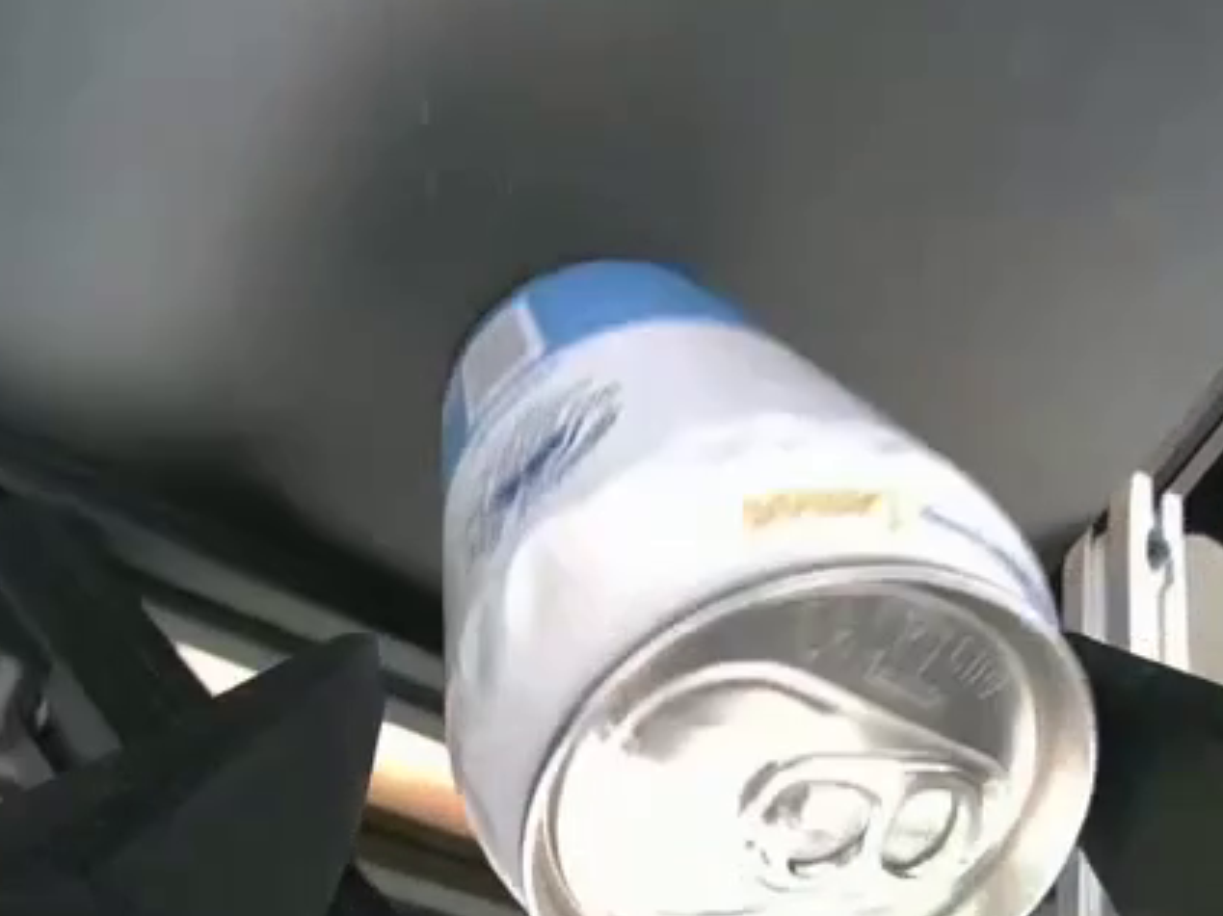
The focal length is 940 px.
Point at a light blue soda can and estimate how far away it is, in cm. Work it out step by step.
Pixel: (735, 720)
Endpoints: (449, 644), (1068, 644)
Span in pixels = 1068 - 449 = 619 px
True span ≈ 5.9 cm
Depth = focal length × true span / span in pixels = 940 × 5.9 / 619 = 9.0 cm
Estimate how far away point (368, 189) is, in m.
0.170
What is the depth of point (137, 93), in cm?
15.8
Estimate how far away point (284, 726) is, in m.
0.087
